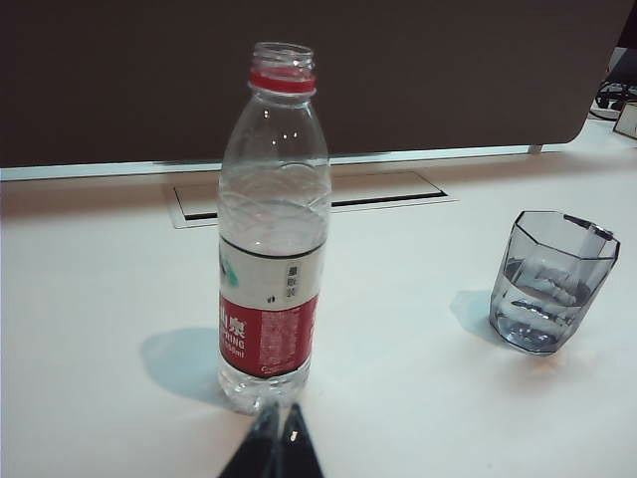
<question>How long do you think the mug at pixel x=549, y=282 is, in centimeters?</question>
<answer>12.3 centimeters end to end.</answer>
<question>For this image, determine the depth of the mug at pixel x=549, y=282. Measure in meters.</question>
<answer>About 0.354 meters from the camera.</answer>
